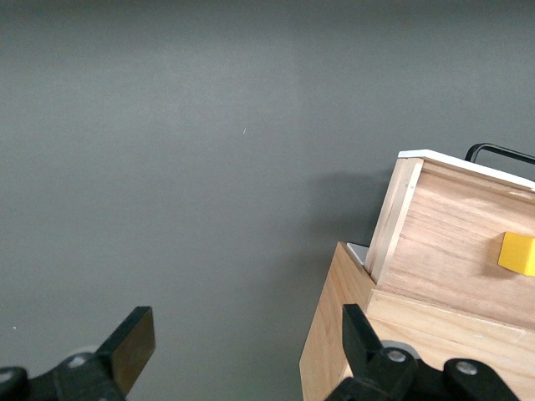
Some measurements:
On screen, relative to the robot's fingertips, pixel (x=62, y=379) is lower.
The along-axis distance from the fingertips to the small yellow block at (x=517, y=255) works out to 27 cm.
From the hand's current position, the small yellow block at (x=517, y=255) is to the right.
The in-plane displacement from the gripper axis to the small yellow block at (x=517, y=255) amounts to 35 cm right and 3 cm down.
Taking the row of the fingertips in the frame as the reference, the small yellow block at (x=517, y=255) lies above it.
